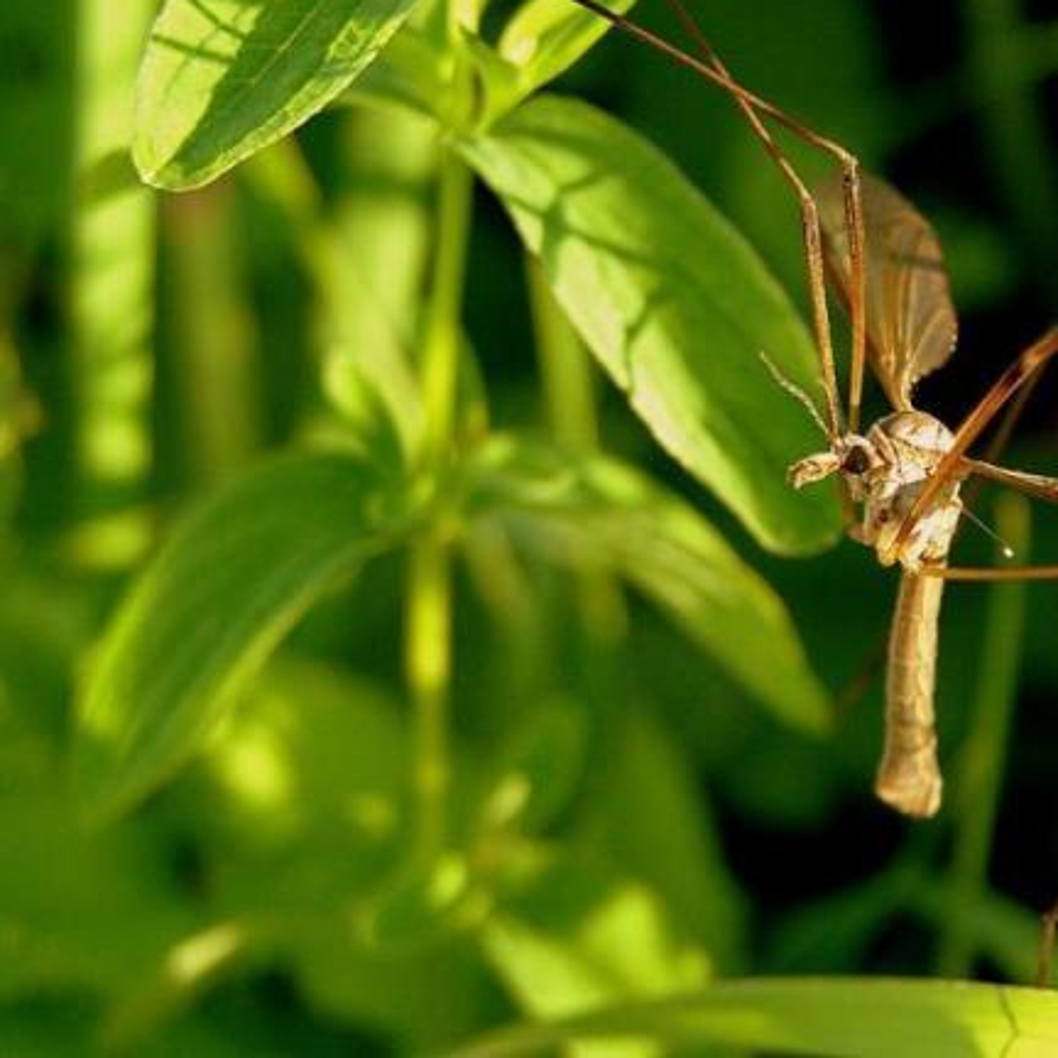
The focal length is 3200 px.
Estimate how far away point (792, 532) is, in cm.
13.1
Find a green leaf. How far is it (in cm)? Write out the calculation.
Position in the image: (664, 304)
Edges: (527, 104), (826, 540)
Size in the image = √((826 - 527)² + (540 - 104)²) = 529 px
Real size ≈ 2.1 cm
Distance from the camera = focal length × real size / size in the image = 3200 × 2.1 / 529 = 12.7 cm
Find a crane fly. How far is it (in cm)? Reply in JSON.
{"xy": [936, 476], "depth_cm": 12.4}
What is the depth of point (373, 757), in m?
0.159
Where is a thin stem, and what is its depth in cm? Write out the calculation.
Position in the image: (983, 750)
Edges: (953, 975), (1017, 495)
Size in the image = √((1017 - 953)² + (975 - 495)²) = 484 px
Real size ≈ 2.3 cm
Distance from the camera = focal length × real size / size in the image = 3200 × 2.3 / 484 = 15.2 cm
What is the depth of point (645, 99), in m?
0.189
